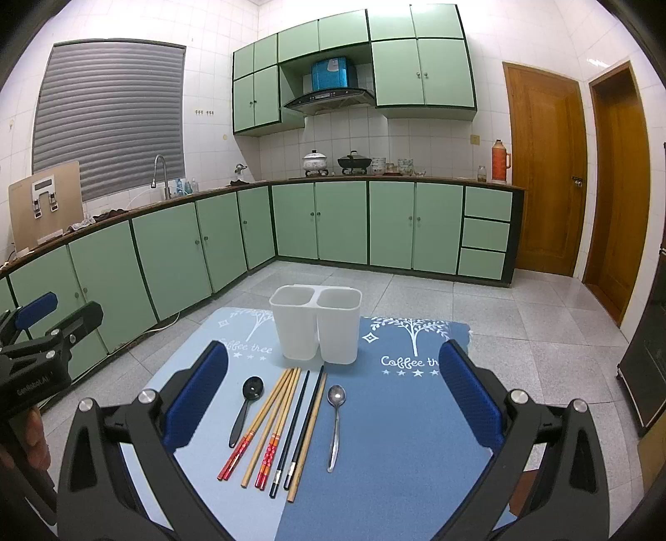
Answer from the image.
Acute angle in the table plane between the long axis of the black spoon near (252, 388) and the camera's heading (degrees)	10
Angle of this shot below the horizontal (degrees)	22
